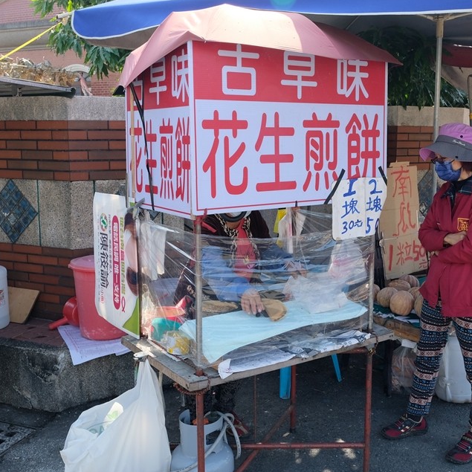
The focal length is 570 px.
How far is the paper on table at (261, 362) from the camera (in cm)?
274.2
